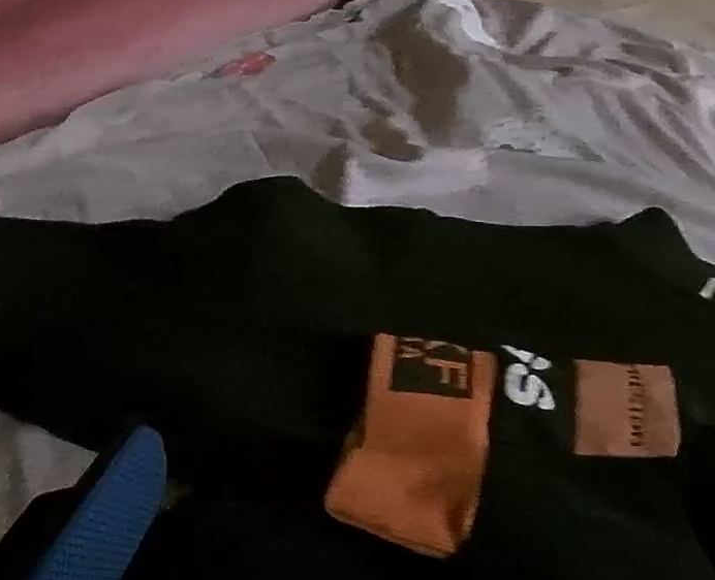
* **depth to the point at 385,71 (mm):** 531
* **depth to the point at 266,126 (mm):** 441
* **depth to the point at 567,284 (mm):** 278
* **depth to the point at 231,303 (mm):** 270
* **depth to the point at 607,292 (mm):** 272
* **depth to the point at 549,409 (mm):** 231
